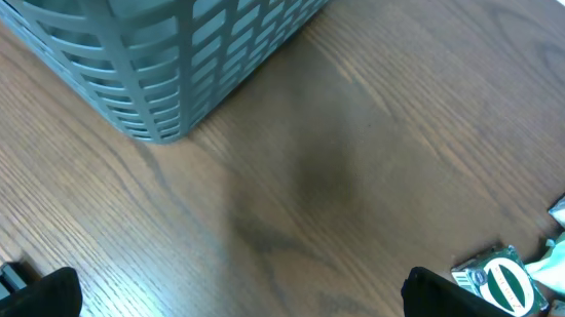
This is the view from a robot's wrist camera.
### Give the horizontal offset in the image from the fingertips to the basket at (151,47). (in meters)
0.044m to the left

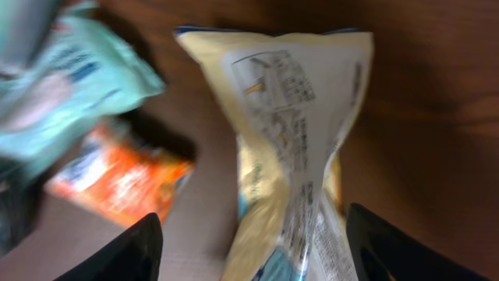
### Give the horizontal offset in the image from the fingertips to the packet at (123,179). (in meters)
0.072m to the left

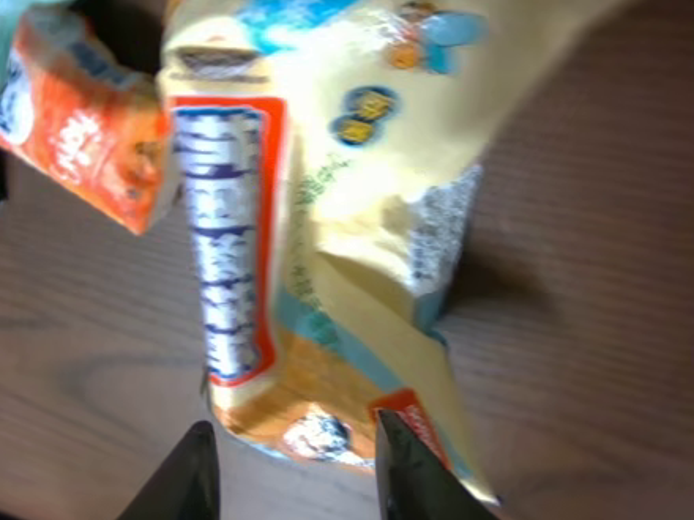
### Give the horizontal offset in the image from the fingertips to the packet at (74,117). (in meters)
0.069m to the left

